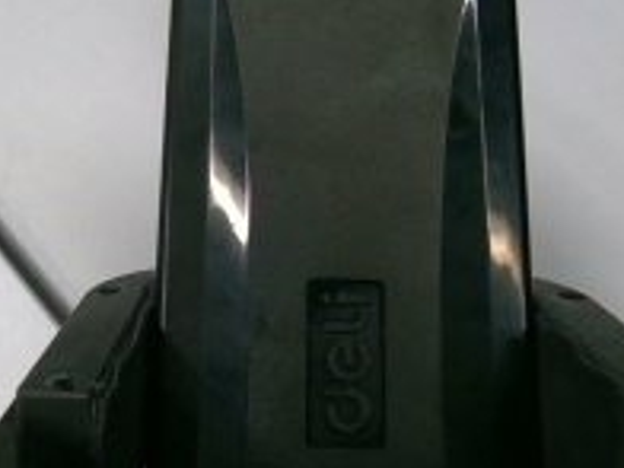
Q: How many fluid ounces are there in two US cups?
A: 16 US fluid ounces
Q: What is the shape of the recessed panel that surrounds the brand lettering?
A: A rectangle
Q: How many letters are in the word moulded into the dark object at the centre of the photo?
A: Four letters
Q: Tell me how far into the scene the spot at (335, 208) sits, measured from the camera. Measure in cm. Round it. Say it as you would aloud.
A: eight centimetres
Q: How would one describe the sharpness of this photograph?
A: The photograph is somewhat soft and blurry, with little fine detail.
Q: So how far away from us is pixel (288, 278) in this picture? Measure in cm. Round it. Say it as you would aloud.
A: eight centimetres
